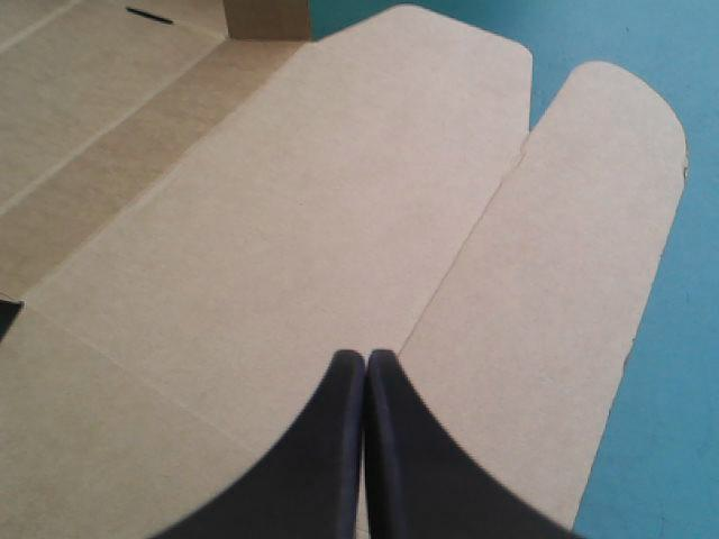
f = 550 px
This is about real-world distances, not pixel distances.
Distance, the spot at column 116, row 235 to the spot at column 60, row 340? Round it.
0.07 meters
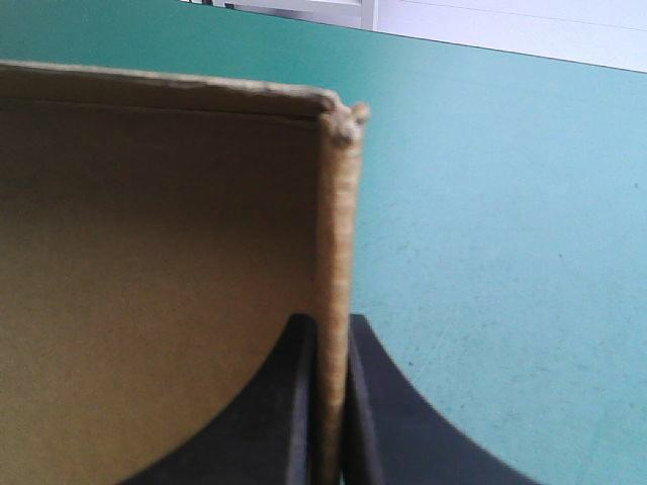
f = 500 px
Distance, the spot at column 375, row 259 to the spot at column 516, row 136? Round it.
0.16 meters
